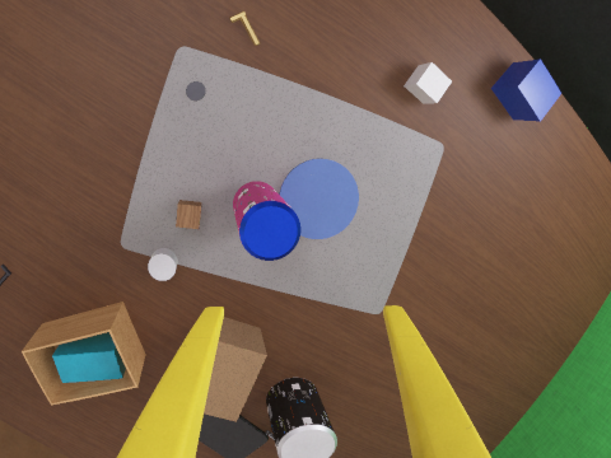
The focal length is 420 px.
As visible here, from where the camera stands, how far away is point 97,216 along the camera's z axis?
1.460ft

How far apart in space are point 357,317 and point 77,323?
0.356 meters

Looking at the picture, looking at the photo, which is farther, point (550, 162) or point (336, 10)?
point (550, 162)

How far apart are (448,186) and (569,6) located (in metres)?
0.352

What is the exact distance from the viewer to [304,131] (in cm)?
47.1

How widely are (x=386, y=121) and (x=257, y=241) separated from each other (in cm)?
23.9

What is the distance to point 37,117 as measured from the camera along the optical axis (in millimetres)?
401

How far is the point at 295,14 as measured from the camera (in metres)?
0.437

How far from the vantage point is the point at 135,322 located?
485 mm

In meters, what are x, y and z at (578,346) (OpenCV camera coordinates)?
(0.528, 0.226, 0.670)

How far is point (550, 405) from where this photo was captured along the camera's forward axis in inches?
25.68

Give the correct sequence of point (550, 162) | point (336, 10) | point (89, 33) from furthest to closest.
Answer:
point (550, 162), point (336, 10), point (89, 33)

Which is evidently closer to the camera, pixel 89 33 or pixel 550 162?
pixel 89 33

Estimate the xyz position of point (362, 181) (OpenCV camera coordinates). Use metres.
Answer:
(0.068, -0.057, 0.500)

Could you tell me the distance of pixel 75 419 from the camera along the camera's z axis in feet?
1.638

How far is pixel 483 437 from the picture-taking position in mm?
677

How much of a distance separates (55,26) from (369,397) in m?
0.649
